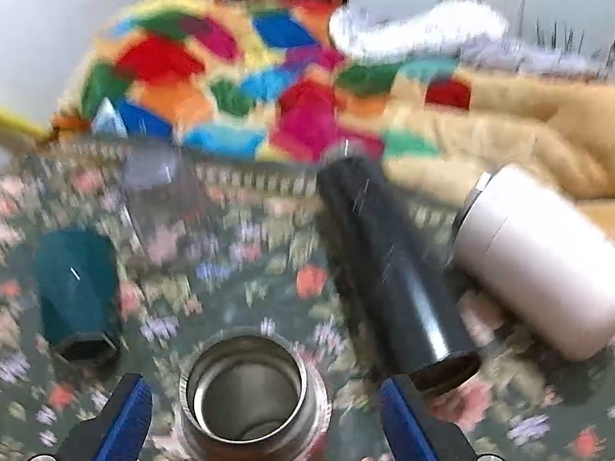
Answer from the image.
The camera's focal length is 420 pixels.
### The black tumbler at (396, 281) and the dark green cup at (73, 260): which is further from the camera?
the dark green cup

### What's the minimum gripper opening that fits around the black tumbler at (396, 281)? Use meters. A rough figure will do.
about 0.06 meters

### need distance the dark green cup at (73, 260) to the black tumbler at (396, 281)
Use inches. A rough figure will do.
about 9 inches

